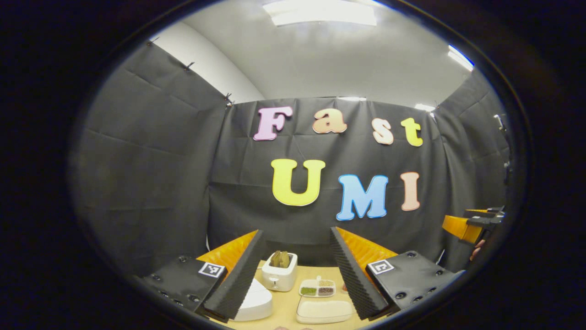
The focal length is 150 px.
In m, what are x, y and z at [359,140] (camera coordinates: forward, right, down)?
(0.948, 0.460, -0.226)

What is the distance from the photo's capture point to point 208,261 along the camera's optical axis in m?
0.072

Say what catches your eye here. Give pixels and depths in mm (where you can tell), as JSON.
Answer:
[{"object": "white holder", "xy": [279, 273], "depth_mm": 448}, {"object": "white rice cooker", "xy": [254, 303]}, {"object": "wooden table", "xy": [285, 303]}]

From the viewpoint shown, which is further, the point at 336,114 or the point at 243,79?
the point at 243,79

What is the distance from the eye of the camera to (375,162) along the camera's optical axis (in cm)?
89.3

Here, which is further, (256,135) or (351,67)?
(351,67)

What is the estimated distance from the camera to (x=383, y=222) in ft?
2.514

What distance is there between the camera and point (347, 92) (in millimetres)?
2275

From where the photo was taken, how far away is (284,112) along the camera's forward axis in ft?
3.519

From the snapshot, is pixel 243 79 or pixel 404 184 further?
pixel 243 79

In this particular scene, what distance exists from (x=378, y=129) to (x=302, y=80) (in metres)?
1.945

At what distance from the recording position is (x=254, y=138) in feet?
3.445

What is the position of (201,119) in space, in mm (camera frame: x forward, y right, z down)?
(896, -719, -428)

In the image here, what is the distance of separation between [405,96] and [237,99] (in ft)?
9.994

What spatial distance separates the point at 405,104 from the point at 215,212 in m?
3.629

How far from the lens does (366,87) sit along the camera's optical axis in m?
2.018

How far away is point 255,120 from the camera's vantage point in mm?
1099

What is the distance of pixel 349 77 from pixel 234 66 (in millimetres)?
1932
